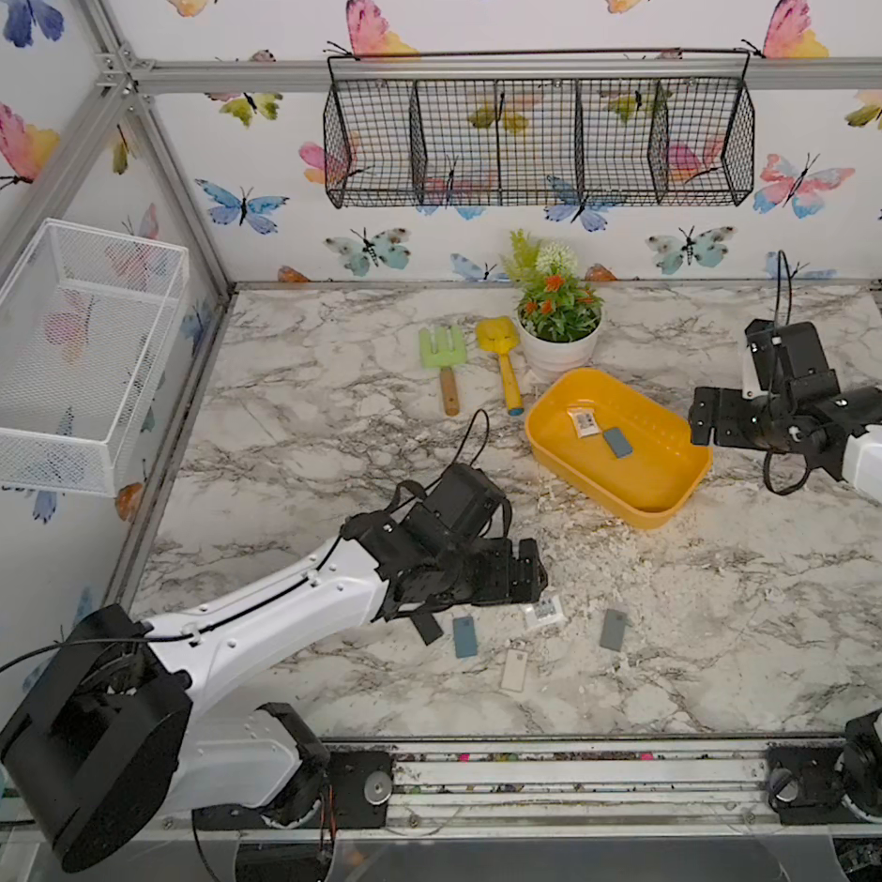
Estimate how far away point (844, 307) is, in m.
1.208
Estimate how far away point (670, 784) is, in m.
0.768
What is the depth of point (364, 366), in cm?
112.9
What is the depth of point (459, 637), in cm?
86.1
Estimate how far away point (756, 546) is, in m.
0.934
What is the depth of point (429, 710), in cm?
81.0
